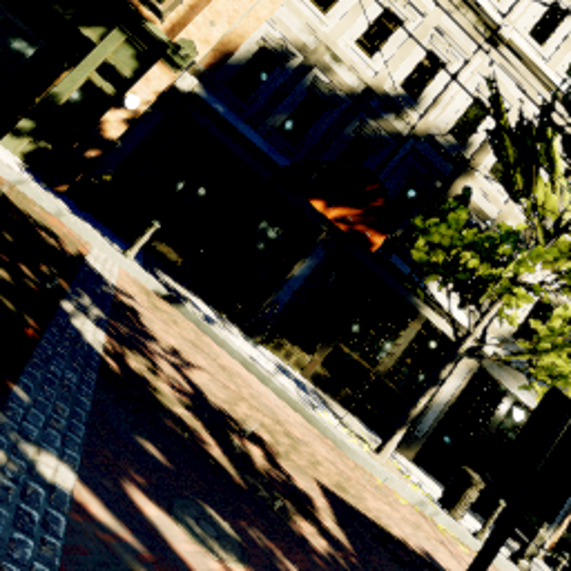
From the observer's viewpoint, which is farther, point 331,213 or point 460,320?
point 460,320

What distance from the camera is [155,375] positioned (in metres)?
9.04

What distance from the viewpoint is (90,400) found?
671 centimetres

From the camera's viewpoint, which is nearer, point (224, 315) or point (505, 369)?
point (224, 315)

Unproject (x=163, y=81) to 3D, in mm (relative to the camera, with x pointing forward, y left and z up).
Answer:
(16045, 2625, 4554)

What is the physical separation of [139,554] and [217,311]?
1299 centimetres

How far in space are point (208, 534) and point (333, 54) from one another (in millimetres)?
13719

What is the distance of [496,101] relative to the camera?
14602 mm

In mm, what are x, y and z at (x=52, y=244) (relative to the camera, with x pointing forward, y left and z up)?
(11631, 3344, 730)

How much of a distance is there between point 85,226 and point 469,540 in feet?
31.4

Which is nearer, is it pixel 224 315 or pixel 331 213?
pixel 331 213

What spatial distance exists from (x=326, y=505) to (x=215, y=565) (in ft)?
13.2

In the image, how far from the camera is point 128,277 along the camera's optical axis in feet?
46.1

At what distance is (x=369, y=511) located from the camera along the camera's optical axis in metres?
10.8

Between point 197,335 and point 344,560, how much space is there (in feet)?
21.7

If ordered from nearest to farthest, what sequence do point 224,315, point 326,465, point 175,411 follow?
point 175,411
point 326,465
point 224,315

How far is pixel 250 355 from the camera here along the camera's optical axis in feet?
50.0

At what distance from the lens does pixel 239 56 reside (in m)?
17.0

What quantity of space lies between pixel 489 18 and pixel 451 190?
4758 millimetres

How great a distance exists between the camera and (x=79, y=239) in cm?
1380

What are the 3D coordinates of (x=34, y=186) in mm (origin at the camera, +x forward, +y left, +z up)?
(14625, 4599, 2008)

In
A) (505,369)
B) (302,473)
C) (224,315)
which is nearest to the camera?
(302,473)

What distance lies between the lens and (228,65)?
55.9ft
